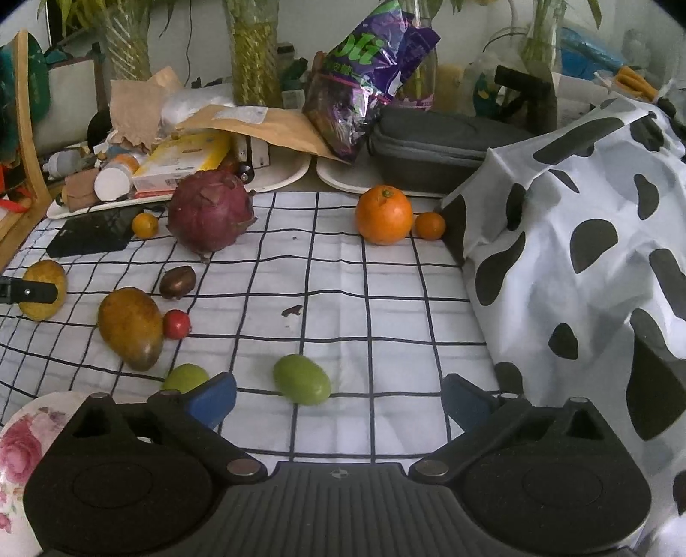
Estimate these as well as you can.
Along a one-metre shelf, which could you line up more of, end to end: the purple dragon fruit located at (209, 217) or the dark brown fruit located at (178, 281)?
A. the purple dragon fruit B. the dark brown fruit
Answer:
B.
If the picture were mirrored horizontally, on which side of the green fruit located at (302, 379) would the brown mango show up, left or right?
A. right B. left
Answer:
A.
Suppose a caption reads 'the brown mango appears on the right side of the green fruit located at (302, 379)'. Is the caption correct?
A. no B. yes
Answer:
A.
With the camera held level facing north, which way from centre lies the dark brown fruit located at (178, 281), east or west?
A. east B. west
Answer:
B.
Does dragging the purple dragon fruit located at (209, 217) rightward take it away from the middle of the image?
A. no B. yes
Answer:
A.
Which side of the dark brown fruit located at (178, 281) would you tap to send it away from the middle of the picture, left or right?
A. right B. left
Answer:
A.
